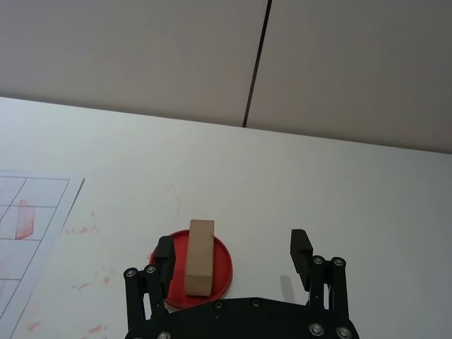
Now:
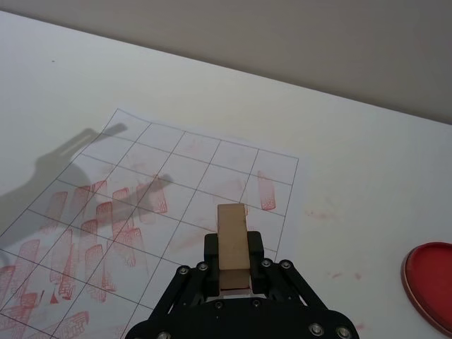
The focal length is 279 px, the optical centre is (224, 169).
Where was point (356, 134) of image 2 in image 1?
[134, 148]
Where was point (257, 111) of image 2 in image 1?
[35, 140]
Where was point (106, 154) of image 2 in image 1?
out of view
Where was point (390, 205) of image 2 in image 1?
[152, 207]
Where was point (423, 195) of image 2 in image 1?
[184, 192]
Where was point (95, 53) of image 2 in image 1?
out of view
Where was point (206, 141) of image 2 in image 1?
out of view
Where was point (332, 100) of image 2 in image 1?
[119, 120]
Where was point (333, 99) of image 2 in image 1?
[120, 119]
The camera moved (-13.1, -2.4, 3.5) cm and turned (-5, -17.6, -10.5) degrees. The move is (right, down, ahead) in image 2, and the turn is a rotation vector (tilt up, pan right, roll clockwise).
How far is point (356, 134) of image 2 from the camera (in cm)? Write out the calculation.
In image 1: (134, 148)
Lens distortion: small
Without the rotation = (134, 148) rotated by (5, 17.6, 10.5) degrees = (229, 117)
Shift in x = 229 - 356 = -127 px
Pixels from centre = 229 - 224 = 5 px
Depth = (focal length · move right - pixels from centre · move ahead) / shift = (279 · (-13.1) - 5 · 3.5) / (-127) = (-3654.9 - 17.5) / (-127) = -3672.4 / (-127) = 28.9 cm
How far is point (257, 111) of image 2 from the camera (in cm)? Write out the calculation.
In image 1: (35, 140)
Lens distortion: small
Without the rotation = (35, 140) rotated by (5, 17.6, 10.5) degrees = (148, 98)
Shift in x = 148 - 257 = -109 px
Pixels from centre = 148 - 224 = -76 px
Depth = (focal length · move right - pixels from centre · move ahead) / shift = (279 · (-13.1) - (-76) · 3.5) / (-109) = (-3654.9 - (-266)) / (-109) = -3388.9 / (-109) = 31.1 cm
